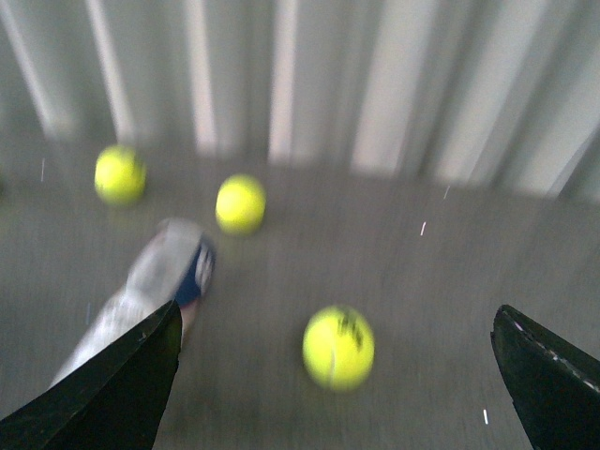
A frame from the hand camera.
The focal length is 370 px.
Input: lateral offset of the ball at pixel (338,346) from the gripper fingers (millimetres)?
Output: right by 25mm
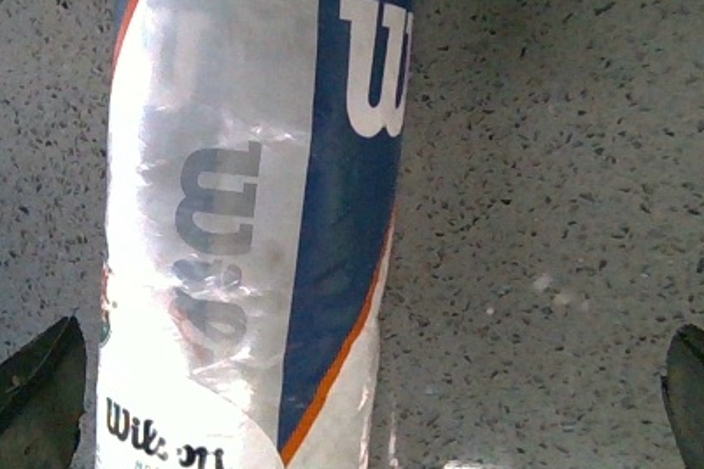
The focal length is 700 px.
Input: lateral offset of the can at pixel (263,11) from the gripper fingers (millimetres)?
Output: left by 16mm
